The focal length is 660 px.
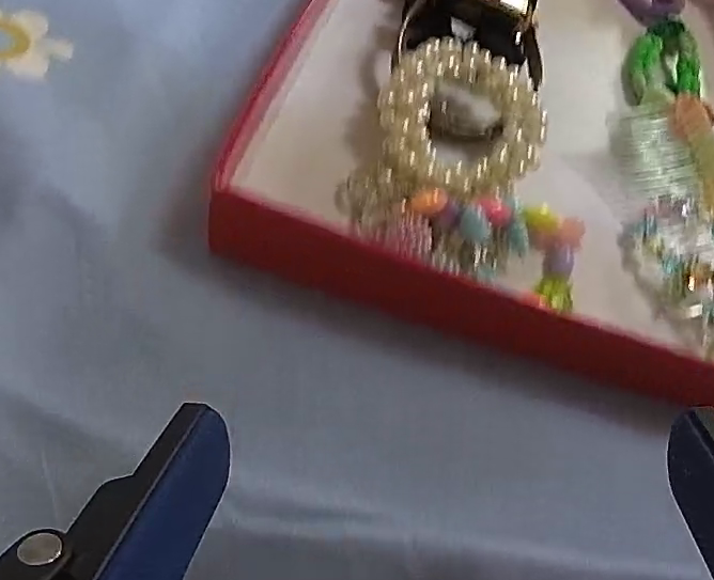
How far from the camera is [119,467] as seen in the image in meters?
0.141

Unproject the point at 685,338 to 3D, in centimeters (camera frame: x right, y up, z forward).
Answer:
(11.0, -1.8, 20.3)

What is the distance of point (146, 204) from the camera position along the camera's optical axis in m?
0.175

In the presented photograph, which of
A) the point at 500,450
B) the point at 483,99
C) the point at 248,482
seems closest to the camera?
the point at 248,482

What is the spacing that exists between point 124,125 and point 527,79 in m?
0.142

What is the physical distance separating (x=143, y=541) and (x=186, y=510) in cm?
1.5

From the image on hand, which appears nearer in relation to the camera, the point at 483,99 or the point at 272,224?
the point at 272,224

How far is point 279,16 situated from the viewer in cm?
23.0

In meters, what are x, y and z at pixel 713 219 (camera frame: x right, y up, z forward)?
(0.131, 0.025, 0.218)

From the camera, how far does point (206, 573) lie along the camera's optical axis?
136mm

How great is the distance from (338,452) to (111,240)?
79 mm

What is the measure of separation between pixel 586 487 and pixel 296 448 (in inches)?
3.12

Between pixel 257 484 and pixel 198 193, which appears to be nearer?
pixel 257 484

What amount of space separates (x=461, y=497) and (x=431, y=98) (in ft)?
0.410

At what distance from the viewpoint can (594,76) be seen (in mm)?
266

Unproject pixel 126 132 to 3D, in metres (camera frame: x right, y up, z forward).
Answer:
(-0.070, 0.045, 0.185)

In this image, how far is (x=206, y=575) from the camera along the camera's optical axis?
0.136m

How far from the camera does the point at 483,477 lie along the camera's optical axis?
16.2cm

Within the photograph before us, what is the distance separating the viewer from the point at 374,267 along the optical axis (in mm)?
164

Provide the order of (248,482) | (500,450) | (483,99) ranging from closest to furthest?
(248,482) → (500,450) → (483,99)

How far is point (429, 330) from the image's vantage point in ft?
0.586

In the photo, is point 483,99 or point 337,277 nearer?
point 337,277

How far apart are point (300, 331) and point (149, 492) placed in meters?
0.086
